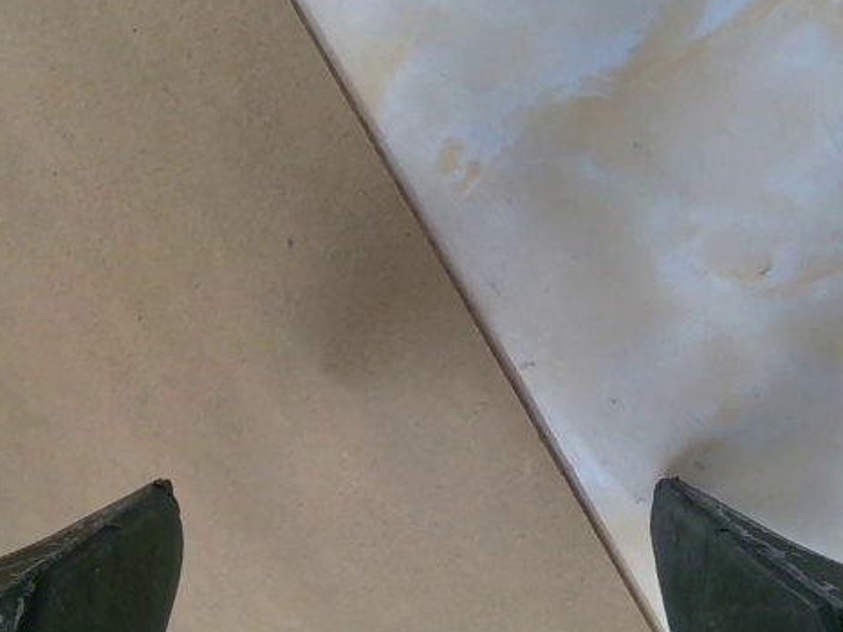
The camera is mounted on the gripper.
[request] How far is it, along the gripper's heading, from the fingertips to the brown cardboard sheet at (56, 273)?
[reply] 61 mm
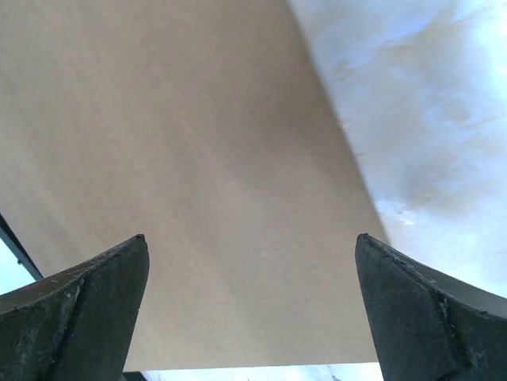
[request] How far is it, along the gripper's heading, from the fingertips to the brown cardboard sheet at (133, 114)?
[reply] 89 mm
